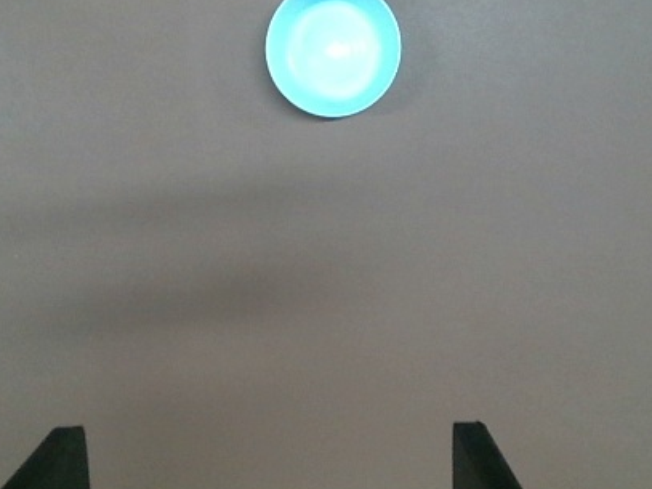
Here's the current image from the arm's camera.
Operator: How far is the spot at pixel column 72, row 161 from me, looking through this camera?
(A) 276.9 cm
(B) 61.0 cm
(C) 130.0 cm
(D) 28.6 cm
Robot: B
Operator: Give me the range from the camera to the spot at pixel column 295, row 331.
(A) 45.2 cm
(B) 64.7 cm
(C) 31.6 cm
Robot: B
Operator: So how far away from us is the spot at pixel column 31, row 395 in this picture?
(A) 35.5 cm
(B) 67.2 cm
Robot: B
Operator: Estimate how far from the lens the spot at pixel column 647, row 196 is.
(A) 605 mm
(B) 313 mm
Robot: A
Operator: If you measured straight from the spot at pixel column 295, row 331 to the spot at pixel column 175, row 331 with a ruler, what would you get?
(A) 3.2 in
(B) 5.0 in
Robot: B
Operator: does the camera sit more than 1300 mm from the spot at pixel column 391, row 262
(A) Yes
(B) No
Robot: B
